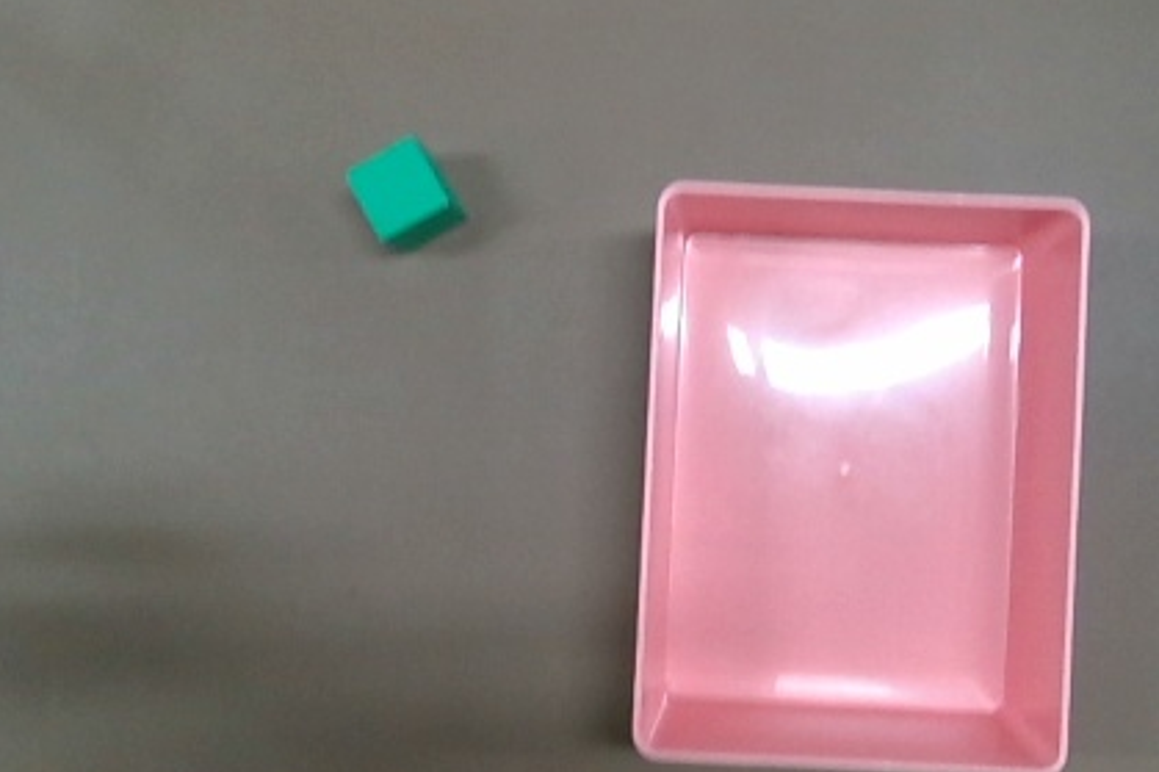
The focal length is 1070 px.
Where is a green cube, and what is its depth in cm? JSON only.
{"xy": [405, 192], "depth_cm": 65.3}
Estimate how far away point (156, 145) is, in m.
0.708
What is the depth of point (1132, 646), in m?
0.688
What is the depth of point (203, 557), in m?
0.702
